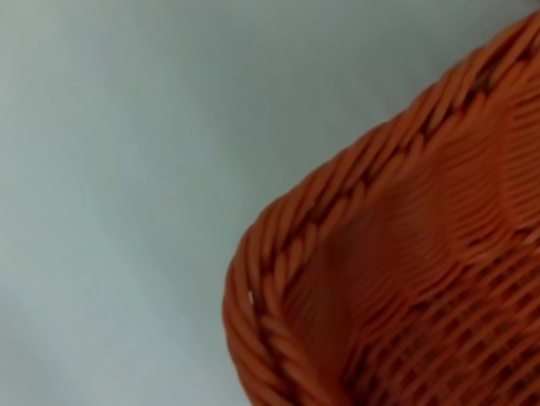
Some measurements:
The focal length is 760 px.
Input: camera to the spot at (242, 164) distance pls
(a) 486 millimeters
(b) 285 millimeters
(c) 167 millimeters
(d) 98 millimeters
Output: (b)
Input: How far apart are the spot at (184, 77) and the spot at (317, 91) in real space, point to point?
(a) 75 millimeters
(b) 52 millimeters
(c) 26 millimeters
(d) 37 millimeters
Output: (b)
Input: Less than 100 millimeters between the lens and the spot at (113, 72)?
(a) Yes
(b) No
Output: (b)
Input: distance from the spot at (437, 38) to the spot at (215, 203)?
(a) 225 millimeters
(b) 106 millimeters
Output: (b)
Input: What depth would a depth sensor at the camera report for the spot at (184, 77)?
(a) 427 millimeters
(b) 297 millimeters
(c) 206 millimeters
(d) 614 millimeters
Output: (b)
